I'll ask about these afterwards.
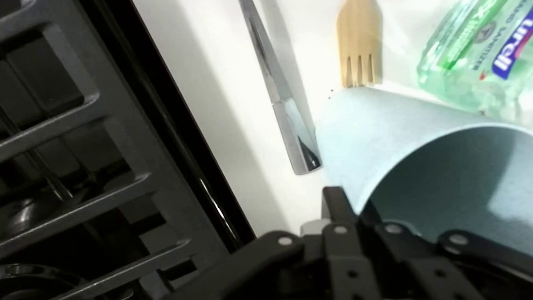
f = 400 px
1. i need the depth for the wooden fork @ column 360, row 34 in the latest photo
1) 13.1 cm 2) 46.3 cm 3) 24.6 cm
3)
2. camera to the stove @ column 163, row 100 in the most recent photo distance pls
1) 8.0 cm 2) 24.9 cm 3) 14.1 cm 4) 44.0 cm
2)
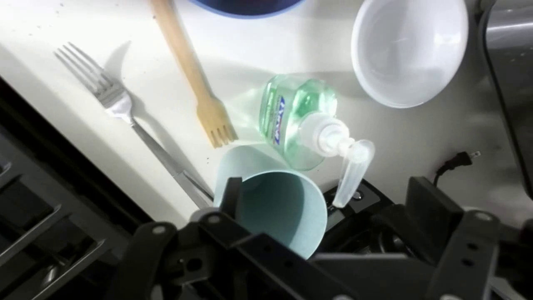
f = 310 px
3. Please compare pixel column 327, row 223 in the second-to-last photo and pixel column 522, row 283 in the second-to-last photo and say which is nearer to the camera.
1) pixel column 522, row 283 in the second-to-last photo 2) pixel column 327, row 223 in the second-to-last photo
1)
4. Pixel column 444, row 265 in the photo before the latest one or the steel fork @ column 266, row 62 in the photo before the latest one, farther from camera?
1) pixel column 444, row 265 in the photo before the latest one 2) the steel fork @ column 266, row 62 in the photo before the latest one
2)
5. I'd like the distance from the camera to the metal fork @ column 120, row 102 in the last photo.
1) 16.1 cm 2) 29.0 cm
2)
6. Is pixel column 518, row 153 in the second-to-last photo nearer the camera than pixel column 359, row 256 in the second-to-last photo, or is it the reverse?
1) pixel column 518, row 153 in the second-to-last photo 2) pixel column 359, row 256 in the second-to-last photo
2)
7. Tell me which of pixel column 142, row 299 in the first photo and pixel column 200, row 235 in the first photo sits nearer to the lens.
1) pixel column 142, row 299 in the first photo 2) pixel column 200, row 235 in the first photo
2)
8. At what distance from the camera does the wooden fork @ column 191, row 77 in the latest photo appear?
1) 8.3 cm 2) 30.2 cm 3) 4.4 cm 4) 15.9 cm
2)
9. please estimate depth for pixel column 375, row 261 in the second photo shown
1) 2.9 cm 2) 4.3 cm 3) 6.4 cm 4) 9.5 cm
4)
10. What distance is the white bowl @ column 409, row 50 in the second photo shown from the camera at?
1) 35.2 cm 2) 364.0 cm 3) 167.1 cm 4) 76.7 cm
1)
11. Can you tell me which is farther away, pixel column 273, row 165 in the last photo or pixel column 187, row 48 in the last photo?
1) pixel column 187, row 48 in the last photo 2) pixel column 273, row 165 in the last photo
1)
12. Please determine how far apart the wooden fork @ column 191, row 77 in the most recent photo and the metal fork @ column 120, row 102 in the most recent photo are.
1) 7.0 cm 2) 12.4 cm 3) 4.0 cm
1)
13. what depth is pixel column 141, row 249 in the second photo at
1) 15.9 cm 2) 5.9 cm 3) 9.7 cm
3)
